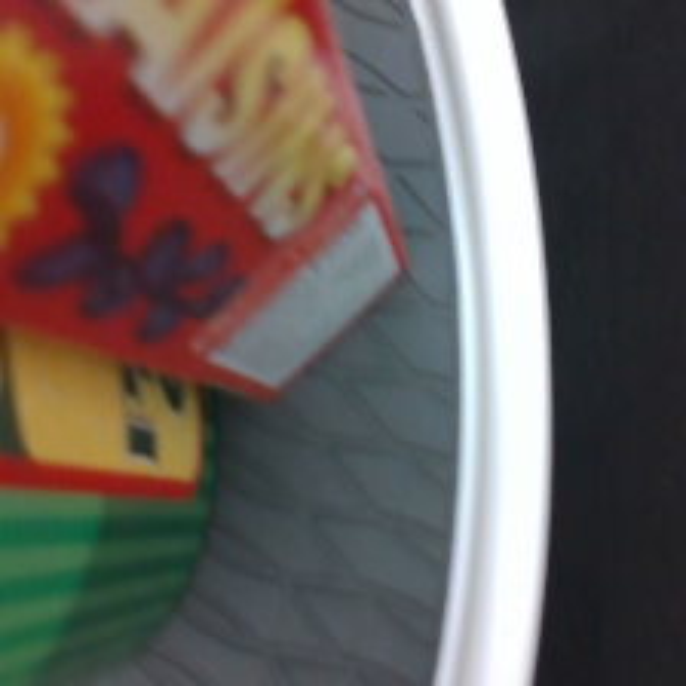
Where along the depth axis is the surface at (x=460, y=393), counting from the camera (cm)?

~15.3 cm.

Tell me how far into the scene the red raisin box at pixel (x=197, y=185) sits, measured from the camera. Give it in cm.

~7.9 cm.

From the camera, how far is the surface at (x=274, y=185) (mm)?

~89 mm.

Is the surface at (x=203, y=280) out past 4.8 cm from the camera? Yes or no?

Yes.

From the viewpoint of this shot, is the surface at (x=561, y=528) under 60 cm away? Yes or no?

Yes.

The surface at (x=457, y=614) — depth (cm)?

~14.9 cm.

